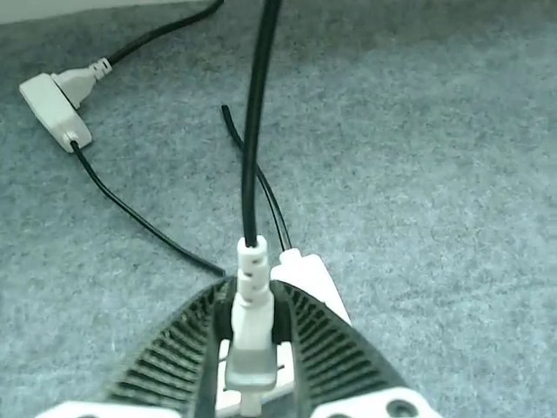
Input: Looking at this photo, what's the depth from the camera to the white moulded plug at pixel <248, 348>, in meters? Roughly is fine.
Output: 0.11m.
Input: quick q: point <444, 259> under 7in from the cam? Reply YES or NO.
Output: NO.
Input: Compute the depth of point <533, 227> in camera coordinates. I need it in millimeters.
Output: 234mm.
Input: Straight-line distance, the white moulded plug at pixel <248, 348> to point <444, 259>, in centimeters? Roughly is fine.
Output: 15cm.
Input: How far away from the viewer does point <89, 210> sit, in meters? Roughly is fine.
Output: 0.24m.
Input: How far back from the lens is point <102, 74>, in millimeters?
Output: 277mm.
